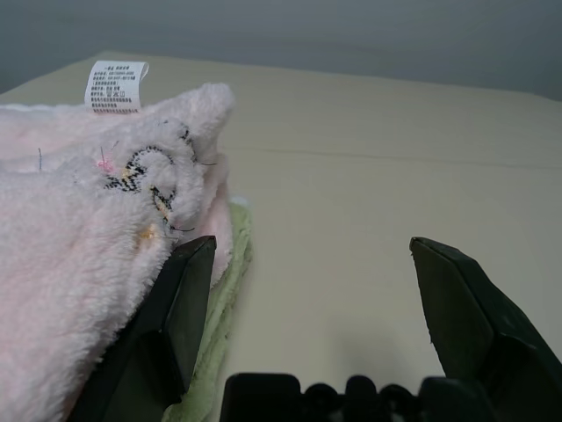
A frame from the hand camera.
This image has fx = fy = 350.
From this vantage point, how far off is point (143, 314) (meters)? 0.076 m
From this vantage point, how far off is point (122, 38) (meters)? 0.734 m
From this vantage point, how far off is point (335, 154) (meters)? 0.389 m
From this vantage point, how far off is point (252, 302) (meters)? 0.194 m
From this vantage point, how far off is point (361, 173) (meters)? 0.353 m
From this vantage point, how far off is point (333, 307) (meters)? 0.196 m
